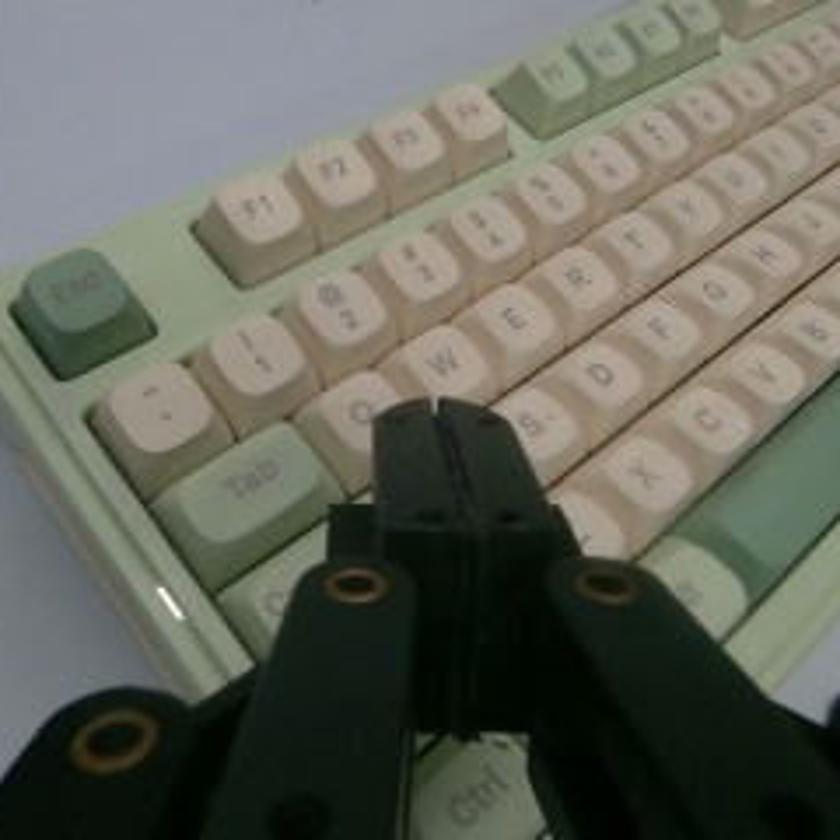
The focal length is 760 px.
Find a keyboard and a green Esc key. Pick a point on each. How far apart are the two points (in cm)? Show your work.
Keyboard: pixel (705, 236), depth ≈ 16.8 cm
Green Esc key: pixel (82, 316), depth ≈ 12.9 cm
Difference across the image ≈ 12.6 cm
Depth difference = 16.8 − 12.9 = 3.9 cm
Straight-line distance = √(difference across the image² + depth difference²) = √(12.6² + 3.9²) = 13.2 cm
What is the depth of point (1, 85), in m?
0.22
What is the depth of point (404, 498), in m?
0.08
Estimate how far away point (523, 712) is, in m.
0.08
